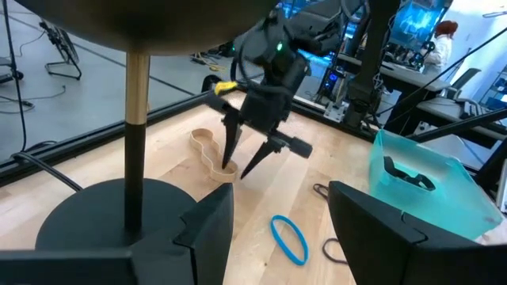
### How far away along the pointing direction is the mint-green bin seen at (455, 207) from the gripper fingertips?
approximately 252 millimetres

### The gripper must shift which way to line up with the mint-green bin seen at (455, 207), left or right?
right

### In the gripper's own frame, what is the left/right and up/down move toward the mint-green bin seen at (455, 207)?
right: 307 millimetres / down: 176 millimetres

